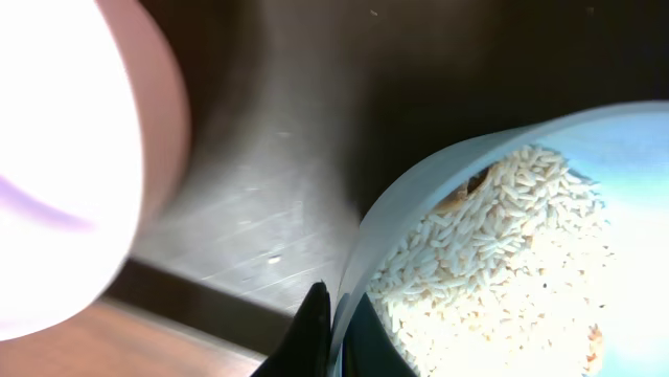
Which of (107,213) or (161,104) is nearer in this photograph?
(161,104)

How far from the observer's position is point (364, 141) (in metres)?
0.117

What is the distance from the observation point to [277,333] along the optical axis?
143 mm

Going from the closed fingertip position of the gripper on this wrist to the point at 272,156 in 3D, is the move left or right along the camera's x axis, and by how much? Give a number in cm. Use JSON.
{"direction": "left", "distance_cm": 2.1}

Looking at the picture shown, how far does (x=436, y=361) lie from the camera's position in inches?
4.94

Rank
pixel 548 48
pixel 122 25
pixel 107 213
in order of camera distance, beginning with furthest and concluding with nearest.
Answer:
pixel 107 213
pixel 548 48
pixel 122 25

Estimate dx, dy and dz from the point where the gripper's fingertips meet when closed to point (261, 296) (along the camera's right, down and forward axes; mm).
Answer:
(-28, 10, 44)

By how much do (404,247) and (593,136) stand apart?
6.5cm

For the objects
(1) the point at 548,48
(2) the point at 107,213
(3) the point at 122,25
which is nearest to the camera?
(3) the point at 122,25

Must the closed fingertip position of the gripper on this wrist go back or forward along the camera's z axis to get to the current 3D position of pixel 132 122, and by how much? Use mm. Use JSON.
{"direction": "back", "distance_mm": 21}

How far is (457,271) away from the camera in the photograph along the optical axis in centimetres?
11.7

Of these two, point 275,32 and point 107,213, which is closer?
point 275,32

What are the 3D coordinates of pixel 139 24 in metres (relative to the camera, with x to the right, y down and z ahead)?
(-0.055, -0.046, 0.096)

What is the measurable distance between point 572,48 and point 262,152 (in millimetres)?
105

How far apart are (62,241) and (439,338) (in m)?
0.141

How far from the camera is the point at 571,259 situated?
0.386 feet

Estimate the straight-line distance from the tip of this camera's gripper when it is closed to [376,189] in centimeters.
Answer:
4.6

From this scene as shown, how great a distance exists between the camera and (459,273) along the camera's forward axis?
4.60 inches

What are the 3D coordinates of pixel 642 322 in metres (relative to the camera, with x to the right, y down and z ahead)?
(0.111, 0.048, 0.120)

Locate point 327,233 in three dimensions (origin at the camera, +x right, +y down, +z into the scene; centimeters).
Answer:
(-0.1, 1.7, 12.8)

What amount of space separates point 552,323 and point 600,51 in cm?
9.3

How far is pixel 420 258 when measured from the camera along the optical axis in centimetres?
11.5

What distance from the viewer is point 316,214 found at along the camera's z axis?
0.414 ft

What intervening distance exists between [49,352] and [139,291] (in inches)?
2.63

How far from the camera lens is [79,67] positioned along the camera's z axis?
11.4cm

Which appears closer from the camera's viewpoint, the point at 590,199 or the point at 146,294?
the point at 590,199

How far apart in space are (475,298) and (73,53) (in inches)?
6.33
